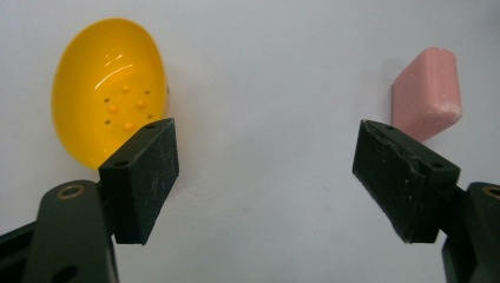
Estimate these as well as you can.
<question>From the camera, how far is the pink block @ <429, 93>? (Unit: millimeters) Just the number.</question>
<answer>205</answer>
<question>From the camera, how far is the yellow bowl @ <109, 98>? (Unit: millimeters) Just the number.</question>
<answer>203</answer>
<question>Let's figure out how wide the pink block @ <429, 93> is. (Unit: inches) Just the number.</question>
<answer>2.4</answer>
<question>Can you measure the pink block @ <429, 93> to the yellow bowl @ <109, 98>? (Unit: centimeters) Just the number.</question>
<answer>25.8</answer>
